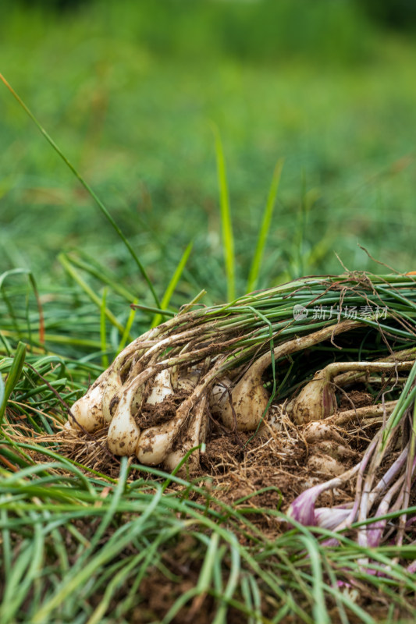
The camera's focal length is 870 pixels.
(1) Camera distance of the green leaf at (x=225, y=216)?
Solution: 69.3 cm
